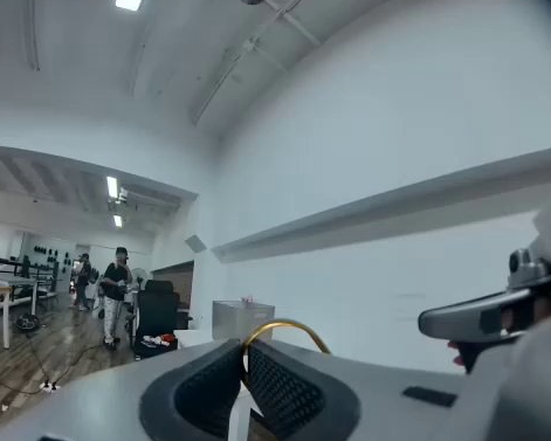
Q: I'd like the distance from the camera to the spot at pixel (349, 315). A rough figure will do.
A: It's roughly 0.8 m from the lens.
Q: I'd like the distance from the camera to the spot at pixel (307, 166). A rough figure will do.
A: It's roughly 1.1 m from the lens.
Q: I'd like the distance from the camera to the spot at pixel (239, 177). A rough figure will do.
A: It's roughly 1.6 m from the lens.
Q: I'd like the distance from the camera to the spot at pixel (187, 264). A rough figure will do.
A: It's roughly 2.5 m from the lens.
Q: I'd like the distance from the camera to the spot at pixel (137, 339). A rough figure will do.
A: It's roughly 1.1 m from the lens.
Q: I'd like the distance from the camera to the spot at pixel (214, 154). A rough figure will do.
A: It's roughly 2.2 m from the lens.
